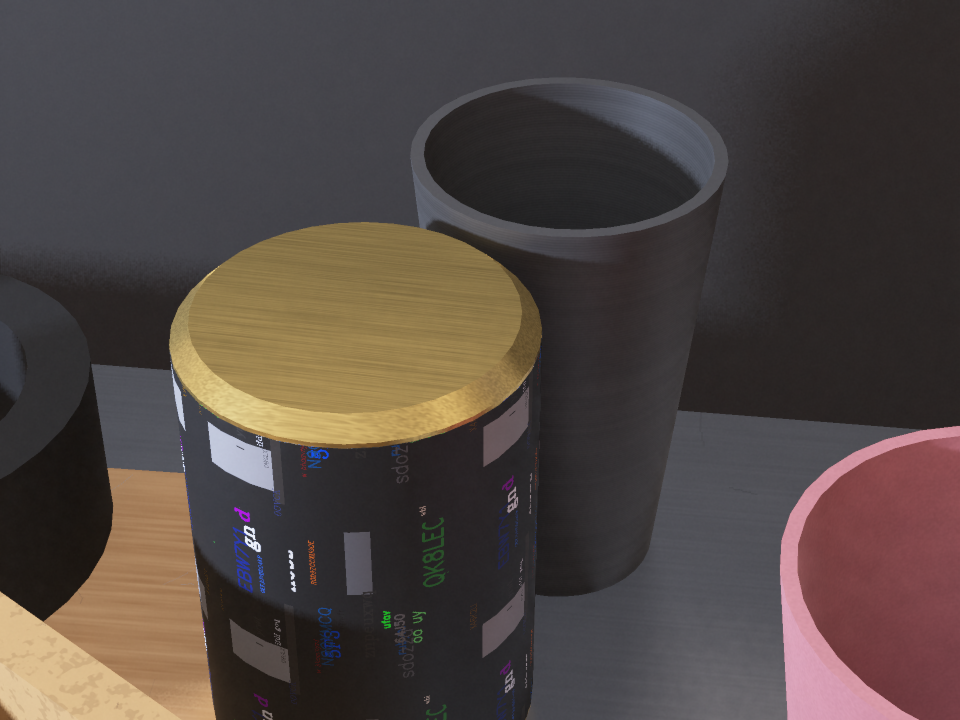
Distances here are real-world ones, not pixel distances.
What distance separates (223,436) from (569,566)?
0.130 metres

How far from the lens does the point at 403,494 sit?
343 millimetres

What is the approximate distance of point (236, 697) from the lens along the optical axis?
0.391m

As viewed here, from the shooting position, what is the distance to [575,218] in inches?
17.73

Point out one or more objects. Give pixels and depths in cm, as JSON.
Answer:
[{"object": "can", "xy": [362, 476], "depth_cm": 33.8}]

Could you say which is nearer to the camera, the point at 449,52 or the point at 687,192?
the point at 687,192

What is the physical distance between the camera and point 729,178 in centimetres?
75.3

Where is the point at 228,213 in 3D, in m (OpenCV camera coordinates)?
(-0.110, -0.064, 0.795)

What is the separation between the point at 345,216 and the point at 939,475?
46.6 cm

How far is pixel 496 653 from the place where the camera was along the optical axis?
1.259ft

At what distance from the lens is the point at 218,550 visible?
1.200ft

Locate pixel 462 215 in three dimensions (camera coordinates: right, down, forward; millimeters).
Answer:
(-4, -31, 385)

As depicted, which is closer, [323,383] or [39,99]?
[323,383]

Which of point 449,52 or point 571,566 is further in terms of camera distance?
point 449,52

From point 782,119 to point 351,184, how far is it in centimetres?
18.3

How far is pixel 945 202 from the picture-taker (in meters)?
0.747

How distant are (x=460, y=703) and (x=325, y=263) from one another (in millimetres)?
97

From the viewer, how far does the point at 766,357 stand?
804mm
